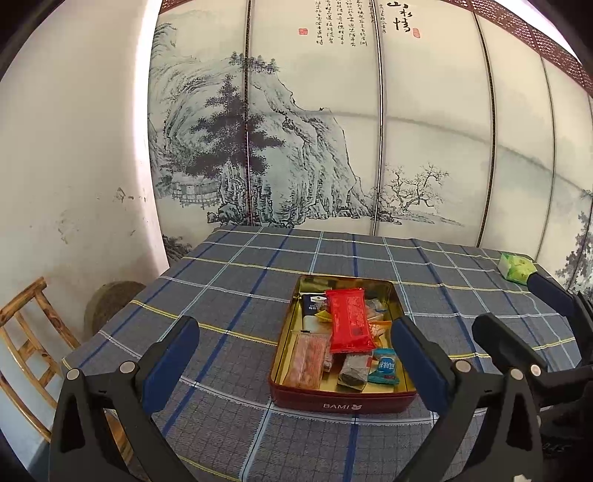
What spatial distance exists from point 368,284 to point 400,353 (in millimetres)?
327

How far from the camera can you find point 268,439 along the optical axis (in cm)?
18.9

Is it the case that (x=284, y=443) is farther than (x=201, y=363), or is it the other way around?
(x=201, y=363)

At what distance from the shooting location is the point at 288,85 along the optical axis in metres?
0.66

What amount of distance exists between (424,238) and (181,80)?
1204mm

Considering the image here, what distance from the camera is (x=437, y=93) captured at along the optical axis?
0.58m

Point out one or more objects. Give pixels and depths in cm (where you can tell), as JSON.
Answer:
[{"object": "table", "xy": [237, 281], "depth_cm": 48.6}, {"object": "red tin", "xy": [342, 401], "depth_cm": 20.5}, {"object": "green snack pack", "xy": [516, 268]}, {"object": "red packet", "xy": [348, 320], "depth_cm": 30.9}, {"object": "round woven stool", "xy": [111, 300], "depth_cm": 67.5}, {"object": "painted folding screen", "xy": [333, 141], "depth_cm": 74.7}]

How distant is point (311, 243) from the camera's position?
0.68m

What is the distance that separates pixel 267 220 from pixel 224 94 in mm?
544

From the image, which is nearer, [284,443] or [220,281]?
[284,443]

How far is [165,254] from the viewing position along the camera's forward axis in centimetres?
105.4

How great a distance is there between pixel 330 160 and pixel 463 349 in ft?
2.37

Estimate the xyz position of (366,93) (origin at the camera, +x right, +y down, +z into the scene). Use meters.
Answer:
(0.258, -0.572, 0.650)

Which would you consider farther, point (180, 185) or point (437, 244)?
point (180, 185)

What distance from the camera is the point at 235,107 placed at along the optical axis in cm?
71.4

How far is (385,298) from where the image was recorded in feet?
1.33

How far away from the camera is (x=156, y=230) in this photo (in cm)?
99.6

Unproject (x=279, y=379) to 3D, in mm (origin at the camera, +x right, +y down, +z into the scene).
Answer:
(-20, 165, 264)
